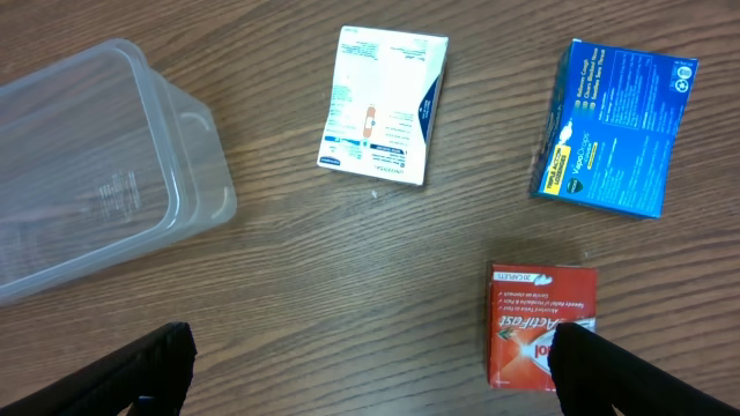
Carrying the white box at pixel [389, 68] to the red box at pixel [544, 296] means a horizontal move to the right in the frame.
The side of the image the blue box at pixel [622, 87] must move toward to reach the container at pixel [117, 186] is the left.
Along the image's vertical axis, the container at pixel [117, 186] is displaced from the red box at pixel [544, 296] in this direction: up.
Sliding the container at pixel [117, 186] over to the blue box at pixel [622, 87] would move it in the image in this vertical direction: up.
